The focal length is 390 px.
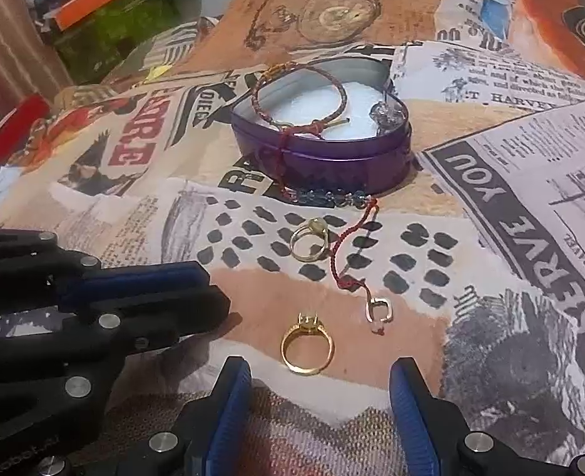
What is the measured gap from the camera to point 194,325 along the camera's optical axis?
13.4 cm

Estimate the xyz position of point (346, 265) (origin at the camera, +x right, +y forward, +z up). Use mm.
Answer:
(23, 164, -12)

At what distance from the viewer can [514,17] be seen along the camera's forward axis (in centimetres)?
45.1

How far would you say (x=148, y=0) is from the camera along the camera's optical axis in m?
1.402

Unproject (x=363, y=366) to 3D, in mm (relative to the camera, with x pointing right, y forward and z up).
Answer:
(25, 128, -44)

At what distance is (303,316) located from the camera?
14.8 cm

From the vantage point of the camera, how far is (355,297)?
15.1 cm

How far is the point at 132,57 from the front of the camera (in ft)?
3.639

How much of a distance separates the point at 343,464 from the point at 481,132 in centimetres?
19.6

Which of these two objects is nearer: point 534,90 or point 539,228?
point 539,228

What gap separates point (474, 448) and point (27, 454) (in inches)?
3.86

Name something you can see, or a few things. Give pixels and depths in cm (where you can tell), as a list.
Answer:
- red cord bracelet (335, 257)
- gold ring (306, 346)
- purple heart-shaped tin (328, 158): 18.4 cm

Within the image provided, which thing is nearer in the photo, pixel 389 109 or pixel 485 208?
pixel 485 208

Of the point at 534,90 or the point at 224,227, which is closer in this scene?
the point at 224,227

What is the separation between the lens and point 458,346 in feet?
0.410

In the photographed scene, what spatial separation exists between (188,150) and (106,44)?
1493 millimetres

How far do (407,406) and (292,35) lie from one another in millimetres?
559

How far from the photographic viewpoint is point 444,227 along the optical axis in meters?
0.163
